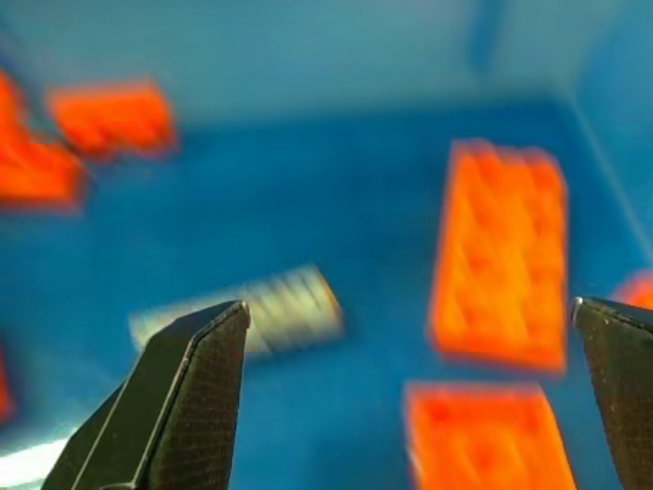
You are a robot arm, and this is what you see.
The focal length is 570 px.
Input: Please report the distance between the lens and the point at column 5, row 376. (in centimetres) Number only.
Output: 13.9
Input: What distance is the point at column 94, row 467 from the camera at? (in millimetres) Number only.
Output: 59
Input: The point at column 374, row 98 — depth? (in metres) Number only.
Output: 0.191
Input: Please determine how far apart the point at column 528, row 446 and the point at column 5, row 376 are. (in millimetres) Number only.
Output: 127
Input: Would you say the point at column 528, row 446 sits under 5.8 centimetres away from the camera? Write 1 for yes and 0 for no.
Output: 0
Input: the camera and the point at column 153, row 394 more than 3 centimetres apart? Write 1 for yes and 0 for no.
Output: 1
